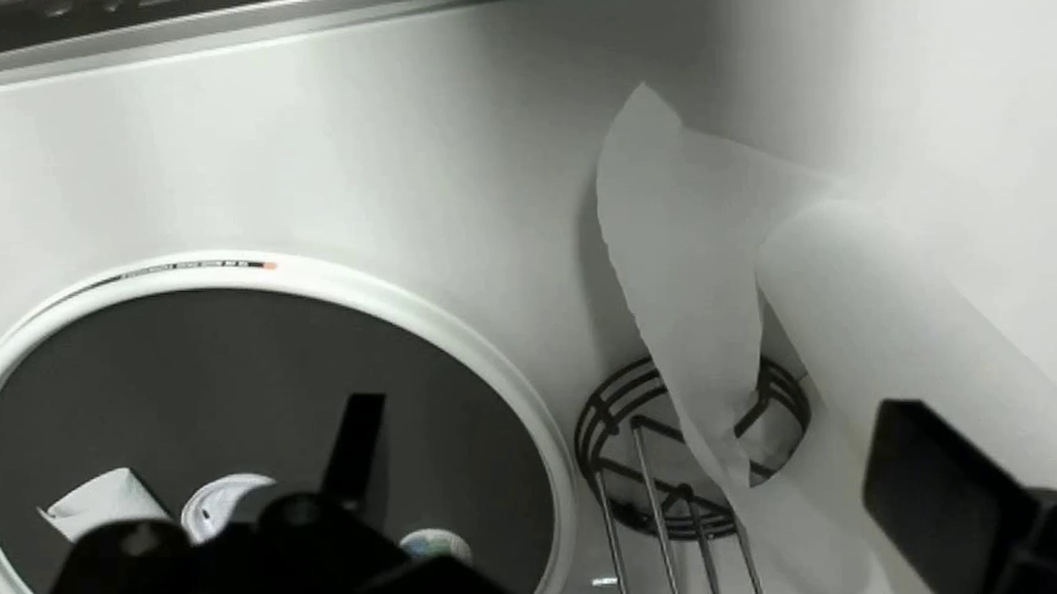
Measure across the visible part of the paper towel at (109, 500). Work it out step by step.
Actual size ≈ 8.2 cm
Opposite edges: (42, 516), (149, 492)
Size in pixels = √((149 − 42)² + (516 − 492)²) = 110 px
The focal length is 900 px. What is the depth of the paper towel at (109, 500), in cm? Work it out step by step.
Distance from the camera = focal length × actual size ÷ size in pixels = 900 × 8.2 ÷ 110 = 67.1 cm
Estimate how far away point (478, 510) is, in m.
0.658
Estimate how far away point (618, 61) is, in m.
0.494
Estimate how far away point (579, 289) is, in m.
0.575
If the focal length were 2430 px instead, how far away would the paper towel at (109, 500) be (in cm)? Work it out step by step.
Distance from the camera = focal length × actual size ÷ size in pixels = 2430 × 8.2 ÷ 110 = 181.1 cm
